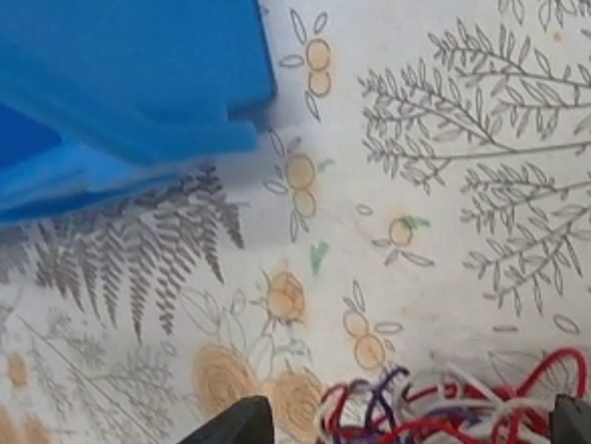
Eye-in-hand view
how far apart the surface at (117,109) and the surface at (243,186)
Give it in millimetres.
78
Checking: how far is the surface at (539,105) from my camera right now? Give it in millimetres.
193
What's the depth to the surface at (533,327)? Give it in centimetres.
20.3
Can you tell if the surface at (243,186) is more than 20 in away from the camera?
No.
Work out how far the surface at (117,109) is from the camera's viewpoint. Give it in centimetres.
20.7
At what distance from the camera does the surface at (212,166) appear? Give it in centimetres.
28.9
